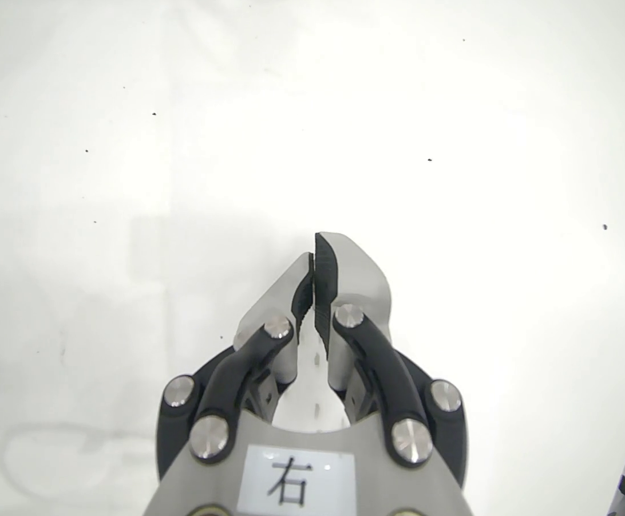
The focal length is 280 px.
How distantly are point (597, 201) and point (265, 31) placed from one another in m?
0.237

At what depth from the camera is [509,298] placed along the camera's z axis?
6.72 inches

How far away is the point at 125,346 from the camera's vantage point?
137mm

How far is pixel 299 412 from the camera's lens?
0.152 meters

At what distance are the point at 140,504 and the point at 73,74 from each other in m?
0.239

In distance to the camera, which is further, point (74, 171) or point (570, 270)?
point (570, 270)

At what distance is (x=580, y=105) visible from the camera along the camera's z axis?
0.557 feet

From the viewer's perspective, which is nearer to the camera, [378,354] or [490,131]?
[378,354]

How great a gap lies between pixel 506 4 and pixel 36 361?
344 millimetres

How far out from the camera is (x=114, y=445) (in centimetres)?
13.9

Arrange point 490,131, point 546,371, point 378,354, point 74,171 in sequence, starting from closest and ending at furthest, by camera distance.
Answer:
point 378,354 < point 74,171 < point 490,131 < point 546,371

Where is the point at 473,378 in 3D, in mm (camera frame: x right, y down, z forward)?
(101, 74, 170)

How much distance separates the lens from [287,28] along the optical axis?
5.41 inches

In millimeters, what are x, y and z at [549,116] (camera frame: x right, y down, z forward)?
(151, -89, 166)

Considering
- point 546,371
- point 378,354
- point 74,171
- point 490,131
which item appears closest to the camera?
point 378,354

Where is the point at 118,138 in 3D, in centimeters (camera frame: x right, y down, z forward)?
(-9.8, -6.1, 12.9)

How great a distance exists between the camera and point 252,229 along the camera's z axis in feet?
0.465

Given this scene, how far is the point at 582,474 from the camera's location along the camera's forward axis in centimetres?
20.2

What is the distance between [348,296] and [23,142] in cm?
17.9

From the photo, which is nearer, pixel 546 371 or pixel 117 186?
pixel 117 186

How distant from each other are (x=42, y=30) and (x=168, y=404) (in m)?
0.196

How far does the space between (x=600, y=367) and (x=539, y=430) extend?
6.6 centimetres

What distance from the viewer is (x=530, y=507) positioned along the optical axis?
19.3cm
